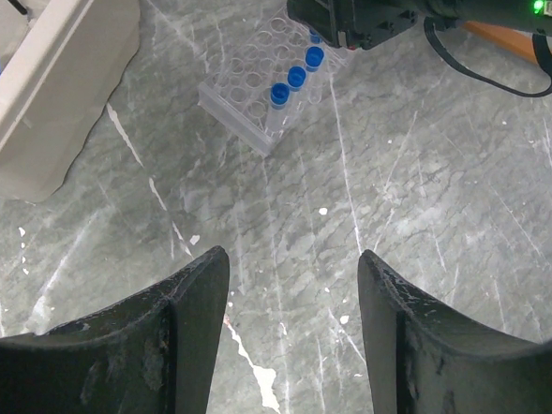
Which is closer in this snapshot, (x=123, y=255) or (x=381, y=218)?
(x=123, y=255)

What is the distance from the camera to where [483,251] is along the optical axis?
36.9cm

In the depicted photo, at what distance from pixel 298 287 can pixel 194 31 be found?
0.251m

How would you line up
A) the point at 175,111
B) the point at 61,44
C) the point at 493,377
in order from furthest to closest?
the point at 175,111
the point at 61,44
the point at 493,377

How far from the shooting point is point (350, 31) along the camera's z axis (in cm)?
23.3

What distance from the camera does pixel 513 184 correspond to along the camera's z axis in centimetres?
39.0

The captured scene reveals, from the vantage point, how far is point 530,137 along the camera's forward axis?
40.5 cm

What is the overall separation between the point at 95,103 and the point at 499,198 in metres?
0.372

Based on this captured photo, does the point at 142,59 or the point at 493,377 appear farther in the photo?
the point at 142,59

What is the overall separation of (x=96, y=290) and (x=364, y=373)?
8.78 inches

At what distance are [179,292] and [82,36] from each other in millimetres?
211

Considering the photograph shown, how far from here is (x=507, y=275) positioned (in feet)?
1.203

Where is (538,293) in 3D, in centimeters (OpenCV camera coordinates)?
(25.2, 8.3, 36.7)

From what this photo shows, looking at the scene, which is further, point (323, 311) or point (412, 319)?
point (323, 311)

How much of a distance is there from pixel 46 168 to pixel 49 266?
8.2 cm

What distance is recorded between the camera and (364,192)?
1.203 feet

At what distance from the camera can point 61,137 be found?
0.929 ft

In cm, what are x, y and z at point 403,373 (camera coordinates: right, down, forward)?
(2.5, 3.2, 7.6)

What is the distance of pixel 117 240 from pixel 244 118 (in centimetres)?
14.0

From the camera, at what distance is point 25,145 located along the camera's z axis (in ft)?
0.786

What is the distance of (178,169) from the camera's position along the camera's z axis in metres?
0.350

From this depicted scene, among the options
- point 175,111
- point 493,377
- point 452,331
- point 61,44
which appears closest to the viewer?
point 493,377

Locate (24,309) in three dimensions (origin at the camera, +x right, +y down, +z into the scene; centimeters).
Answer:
(-18.5, 7.6, 31.2)
